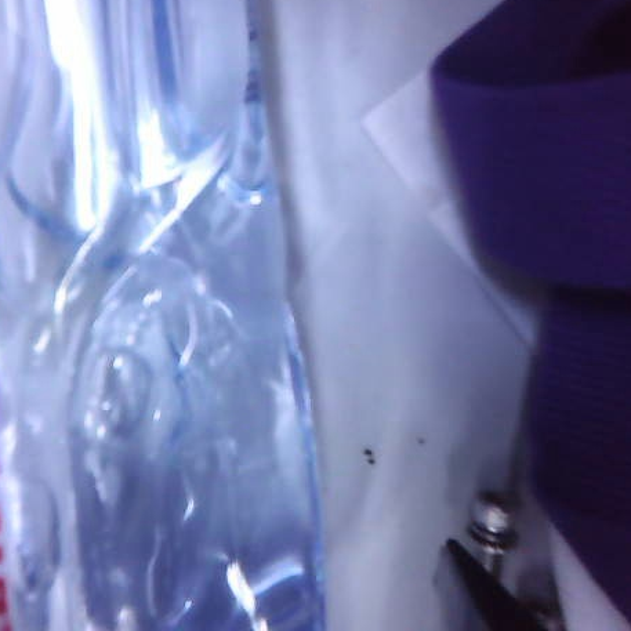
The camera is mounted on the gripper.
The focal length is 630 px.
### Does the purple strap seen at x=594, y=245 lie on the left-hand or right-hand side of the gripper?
right

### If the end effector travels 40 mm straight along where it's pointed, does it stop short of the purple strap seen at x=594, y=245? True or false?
false

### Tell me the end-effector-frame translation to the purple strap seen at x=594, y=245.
right: 61 mm, then up: 37 mm, then forward: 28 mm

